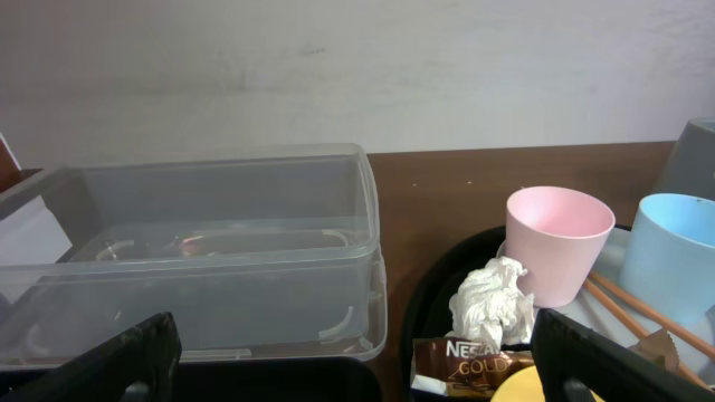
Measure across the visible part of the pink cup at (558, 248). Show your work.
Real span ≈ 7.1 cm
Opposite edges: (506, 222), (592, 265)
Apparent span = √((592 - 506)² + (265 - 222)²) = 96 px
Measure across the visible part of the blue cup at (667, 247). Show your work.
Real span ≈ 9.8 cm
Opposite edges: (667, 194), (667, 316)
Apparent span = 316 - 194 = 122 px
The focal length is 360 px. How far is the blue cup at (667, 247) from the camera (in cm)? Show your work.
Depth = focal length × real span / apparent span = 360 × 9.8 / 122 = 28.9 cm
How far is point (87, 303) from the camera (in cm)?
26.3
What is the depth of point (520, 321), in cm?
26.8
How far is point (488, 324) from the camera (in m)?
0.258
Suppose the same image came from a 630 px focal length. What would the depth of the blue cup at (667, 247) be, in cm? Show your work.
Depth = focal length × real span / apparent span = 630 × 9.8 / 122 = 50.6 cm
